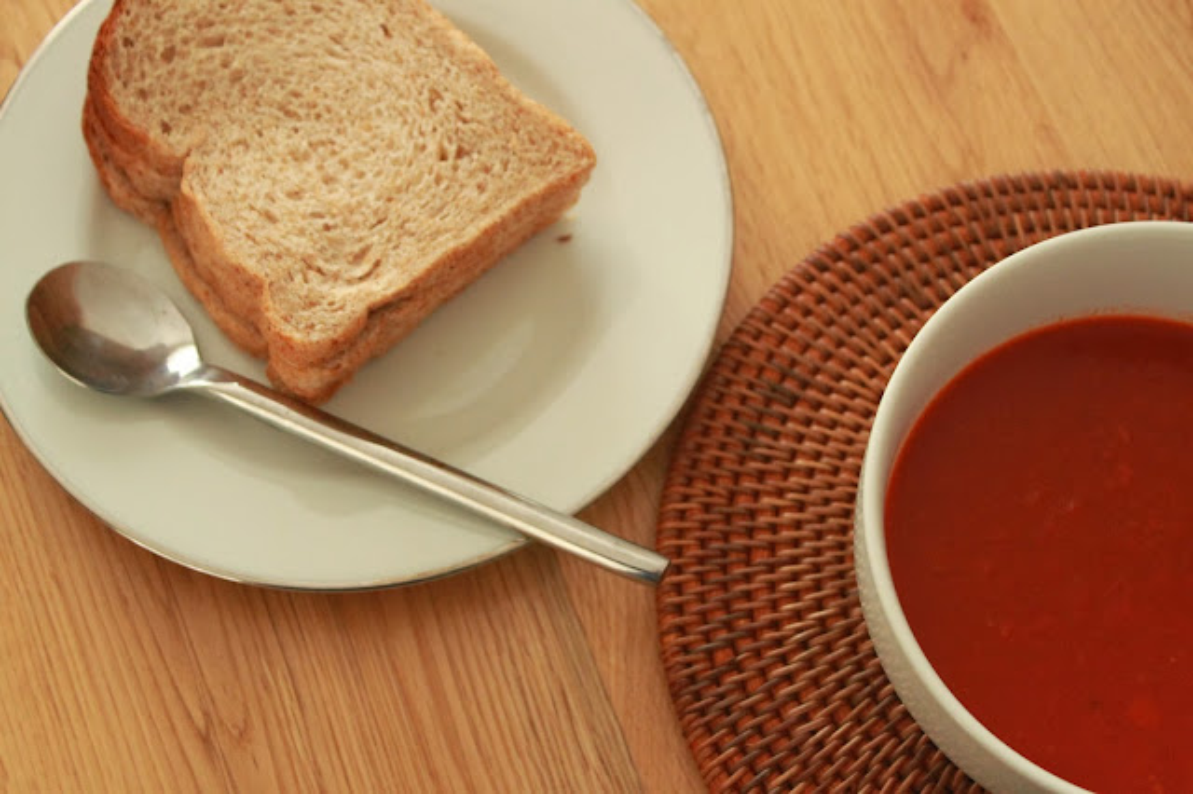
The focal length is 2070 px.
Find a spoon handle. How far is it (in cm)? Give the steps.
Position in the image: (431, 474)
Edges: (196, 377), (662, 574)
Apparent size = √((662 - 196)² + (574 - 377)²) = 506 px
Physical size ≈ 13.7 cm
Distance = focal length · physical size / apparent size = 2070 · 13.7 / 506 = 56.0 cm
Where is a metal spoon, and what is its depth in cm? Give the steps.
Position in the image: (166, 356)
Edges: (32, 295), (658, 574)
Apparent size = √((658 - 32)² + (574 - 295)²) = 685 px
Physical size ≈ 18.9 cm
Distance = focal length · physical size / apparent size = 2070 · 18.9 / 685 = 57.1 cm
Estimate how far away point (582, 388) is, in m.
0.582
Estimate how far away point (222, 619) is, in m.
0.563
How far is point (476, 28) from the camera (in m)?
0.622
